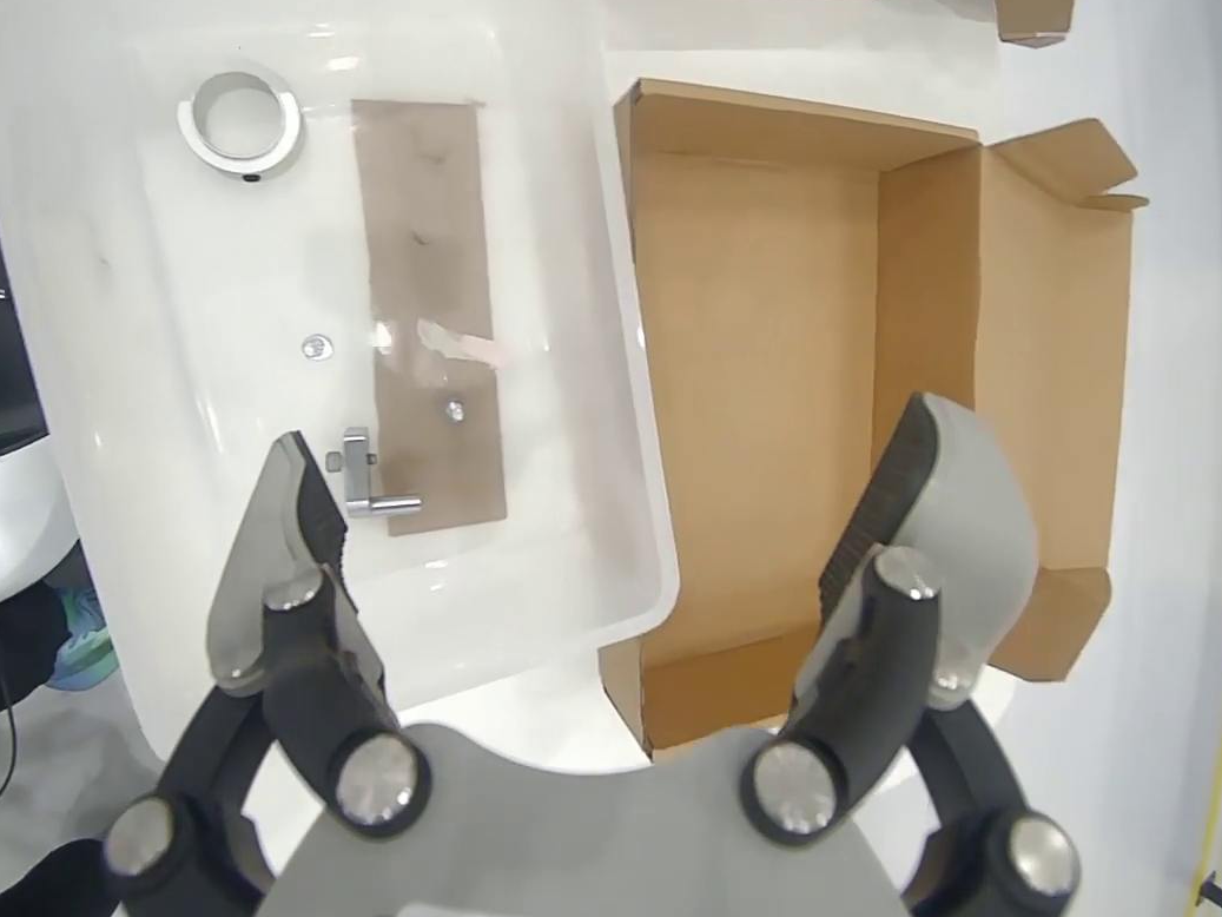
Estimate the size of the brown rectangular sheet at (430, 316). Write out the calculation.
Real span ≈ 21.4 cm
Edge pixels: (417, 104), (444, 528)
Span in pixels = √((444 − 417)² + (528 − 104)²) = 425 px
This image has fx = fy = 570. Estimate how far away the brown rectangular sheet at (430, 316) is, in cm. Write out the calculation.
Depth = focal length × real span / span in pixels = 570 × 21.4 / 425 = 28.7 cm
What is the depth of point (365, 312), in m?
0.272
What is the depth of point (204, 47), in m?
0.236
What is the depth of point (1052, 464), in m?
0.430
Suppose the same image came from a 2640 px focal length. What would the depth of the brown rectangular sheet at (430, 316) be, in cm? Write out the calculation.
Depth = focal length × real span / span in pixels = 2640 × 21.4 / 425 = 132.9 cm
